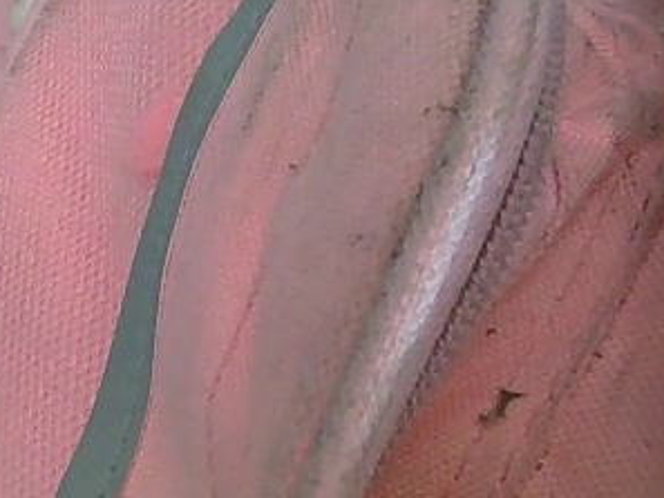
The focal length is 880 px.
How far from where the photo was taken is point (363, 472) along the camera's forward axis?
75mm

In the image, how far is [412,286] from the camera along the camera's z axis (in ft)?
0.251

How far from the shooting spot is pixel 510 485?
0.094m

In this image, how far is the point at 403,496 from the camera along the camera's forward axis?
0.093 metres

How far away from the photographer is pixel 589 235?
0.095m

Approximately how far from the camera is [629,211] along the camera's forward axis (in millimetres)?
96

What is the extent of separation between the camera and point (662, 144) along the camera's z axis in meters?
0.097
